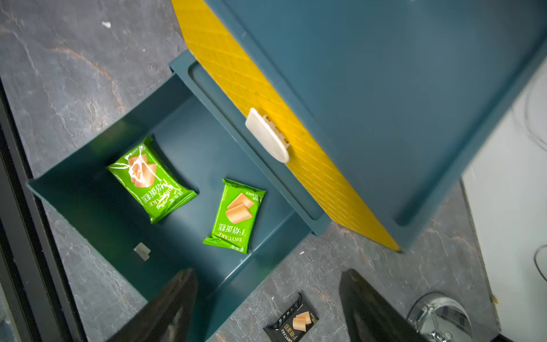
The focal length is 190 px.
<question>Would moving the gripper 8.5 cm in its pointing direction leave it still before the green packet at pixel (139, 171)? Write 1 for yes and 0 for no.</question>
<answer>1</answer>
<question>How far must the arm move sideways so the gripper is aligned with the green packet at pixel (139, 171)? Tell me briefly.</question>
<answer>Just about 13.5 cm to the left.</answer>
